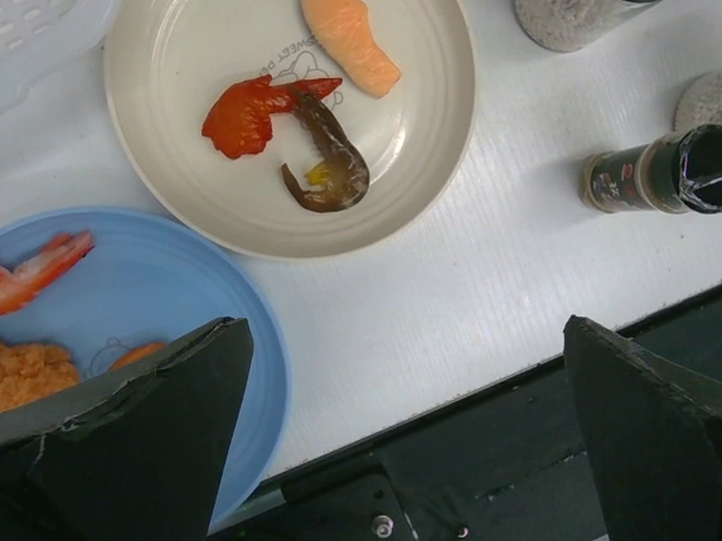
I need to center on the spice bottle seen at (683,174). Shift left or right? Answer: right
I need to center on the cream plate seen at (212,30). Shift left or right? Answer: left
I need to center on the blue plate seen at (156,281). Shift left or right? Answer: left
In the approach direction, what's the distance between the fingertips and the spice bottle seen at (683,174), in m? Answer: 0.106
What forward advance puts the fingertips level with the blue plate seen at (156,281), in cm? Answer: 11.0
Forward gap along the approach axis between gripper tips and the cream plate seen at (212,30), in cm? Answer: 21.2
